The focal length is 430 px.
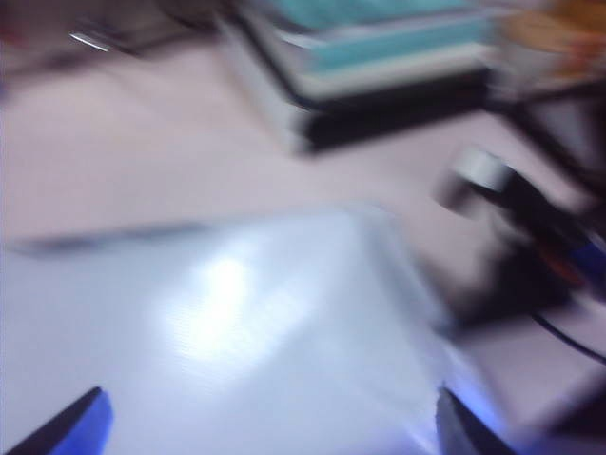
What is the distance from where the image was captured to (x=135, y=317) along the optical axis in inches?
12.74

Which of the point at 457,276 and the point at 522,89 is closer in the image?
the point at 457,276

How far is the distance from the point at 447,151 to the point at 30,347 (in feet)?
1.443

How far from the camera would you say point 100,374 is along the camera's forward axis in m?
0.296

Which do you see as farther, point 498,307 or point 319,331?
point 319,331

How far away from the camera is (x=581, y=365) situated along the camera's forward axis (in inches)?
14.01

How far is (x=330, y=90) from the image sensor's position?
0.448m

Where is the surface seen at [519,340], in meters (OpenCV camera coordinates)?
(0.182, 0.095, 0.361)

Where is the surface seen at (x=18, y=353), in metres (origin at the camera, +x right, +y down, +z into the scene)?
(-0.192, 0.085, 0.296)

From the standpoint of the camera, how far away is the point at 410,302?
0.367m

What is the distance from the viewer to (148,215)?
1.253ft

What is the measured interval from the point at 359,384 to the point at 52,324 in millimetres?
224

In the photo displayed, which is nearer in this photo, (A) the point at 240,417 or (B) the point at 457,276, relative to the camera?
(A) the point at 240,417

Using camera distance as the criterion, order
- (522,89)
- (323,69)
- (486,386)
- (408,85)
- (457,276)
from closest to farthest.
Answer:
(486,386), (457,276), (323,69), (408,85), (522,89)

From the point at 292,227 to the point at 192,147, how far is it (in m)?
0.139

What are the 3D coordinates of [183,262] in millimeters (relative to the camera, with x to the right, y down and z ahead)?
(-99, 29, 358)

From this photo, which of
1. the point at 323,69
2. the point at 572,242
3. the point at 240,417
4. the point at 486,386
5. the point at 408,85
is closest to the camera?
the point at 572,242

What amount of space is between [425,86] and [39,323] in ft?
1.439

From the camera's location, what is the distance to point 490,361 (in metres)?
0.346

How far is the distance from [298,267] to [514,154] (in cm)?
31.8

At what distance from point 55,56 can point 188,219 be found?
276 mm

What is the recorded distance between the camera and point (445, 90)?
0.508 meters

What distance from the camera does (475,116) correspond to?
0.551m
